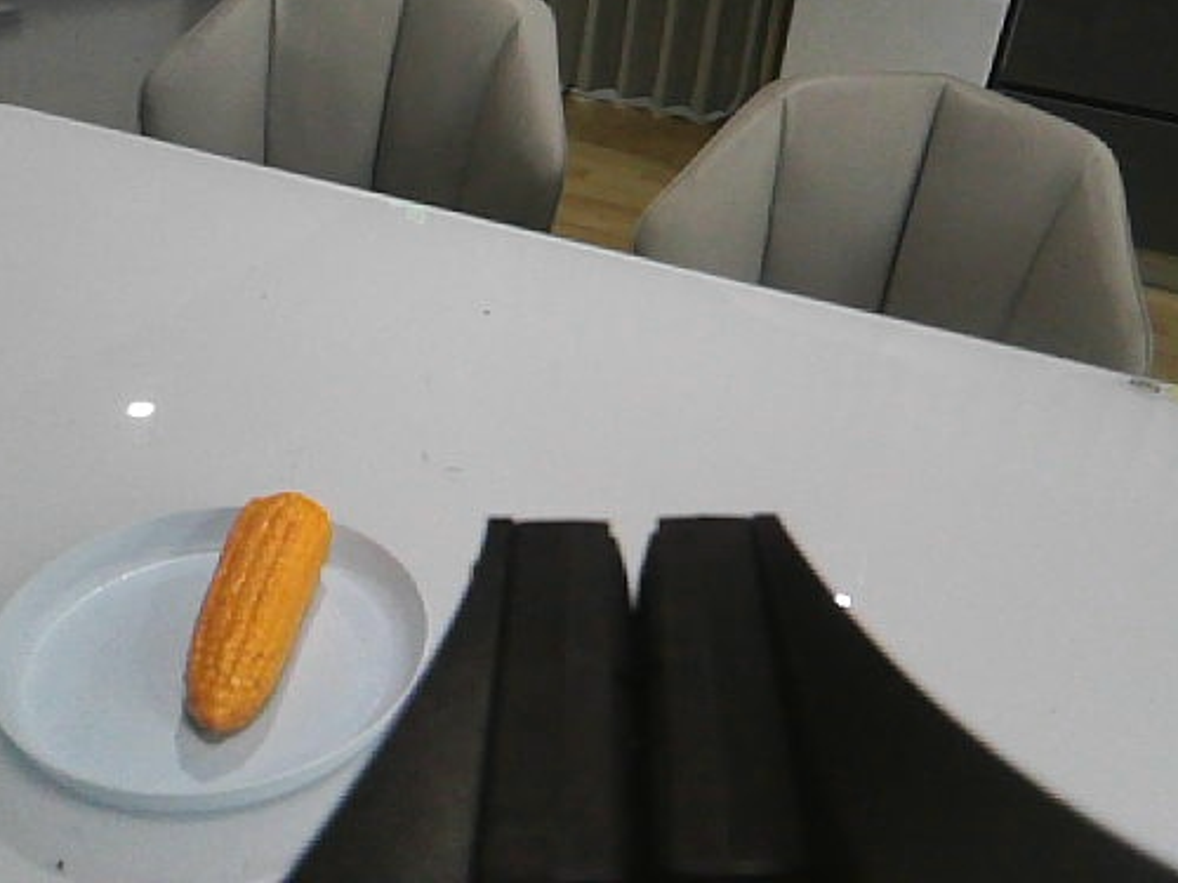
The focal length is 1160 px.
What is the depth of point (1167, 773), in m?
0.555
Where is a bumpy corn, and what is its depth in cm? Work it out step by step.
Position in the image: (262, 587)
Opposite edges: (208, 596), (298, 629)
Size in pixels = sqrt((298 - 208)^2 + (629 - 596)^2) = 96 px
True size: about 4.2 cm
Depth = focal length * true size / size in pixels = 1160 * 4.2 / 96 = 50.8 cm
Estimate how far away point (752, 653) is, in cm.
9.4
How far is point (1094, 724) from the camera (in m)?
0.578
